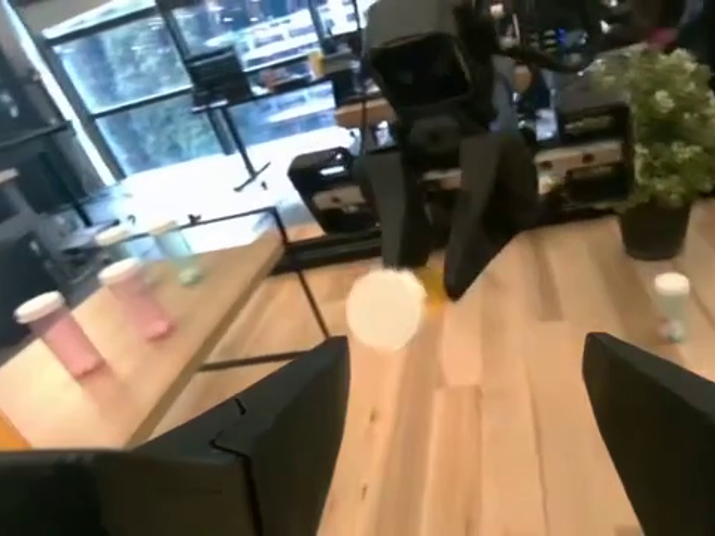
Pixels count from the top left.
Does a tool sliding straight from the pink bottle seen at (x=45, y=313) to the cap seen at (x=385, y=305) move toward the image's right edge?
=> yes
If this photo were flipped top to bottom, which half would the pink bottle seen at (x=45, y=313) appear in, left or right?
=> left
Would it be incorrect to say the pink bottle seen at (x=45, y=313) sits farther from the lens than the cap seen at (x=385, y=305)?
=> no
